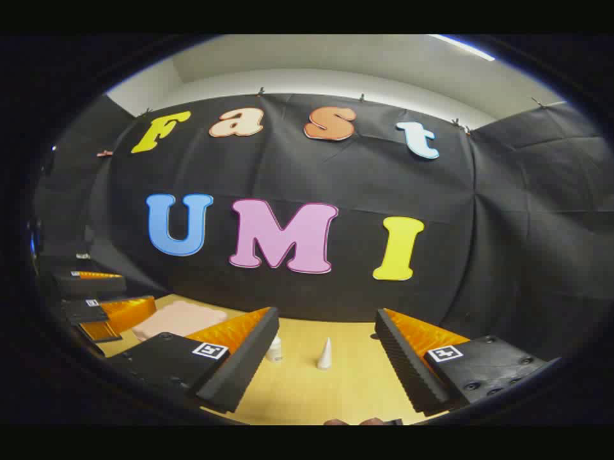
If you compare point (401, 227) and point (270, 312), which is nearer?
point (270, 312)

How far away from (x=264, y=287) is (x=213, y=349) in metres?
0.662

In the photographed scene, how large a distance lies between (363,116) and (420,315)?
101.7 centimetres

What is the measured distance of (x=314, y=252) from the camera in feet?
2.187

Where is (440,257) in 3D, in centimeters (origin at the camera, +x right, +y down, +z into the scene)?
(54.6, 11.9, 64.4)

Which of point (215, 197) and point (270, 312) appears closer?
point (270, 312)

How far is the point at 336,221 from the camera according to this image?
661 mm

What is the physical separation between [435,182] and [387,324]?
0.758 m

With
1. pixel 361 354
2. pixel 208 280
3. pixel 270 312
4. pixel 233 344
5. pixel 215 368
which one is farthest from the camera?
pixel 208 280

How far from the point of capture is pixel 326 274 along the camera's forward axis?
680 millimetres

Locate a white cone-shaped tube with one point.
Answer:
(325,353)

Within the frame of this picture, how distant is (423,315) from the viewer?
671mm

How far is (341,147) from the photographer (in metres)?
0.646

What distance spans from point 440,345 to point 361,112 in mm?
873

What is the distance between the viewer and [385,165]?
2.100 ft

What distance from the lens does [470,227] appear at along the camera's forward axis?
0.623 metres

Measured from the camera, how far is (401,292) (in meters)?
0.671

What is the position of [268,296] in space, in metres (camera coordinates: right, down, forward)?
(-0.152, 0.284, 0.698)
